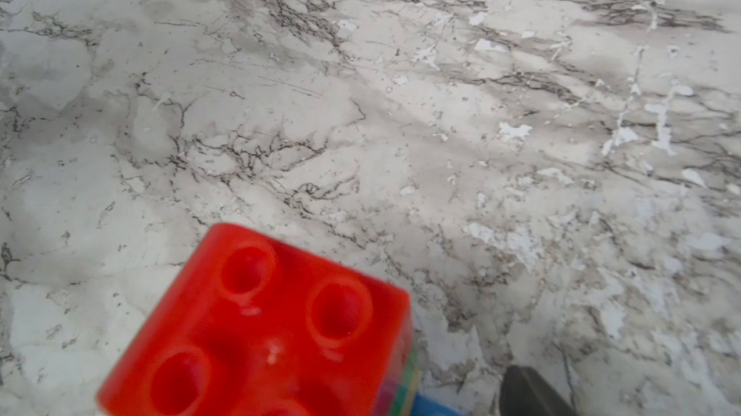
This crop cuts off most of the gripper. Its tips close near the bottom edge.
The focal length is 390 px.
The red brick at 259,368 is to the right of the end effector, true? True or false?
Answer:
False.
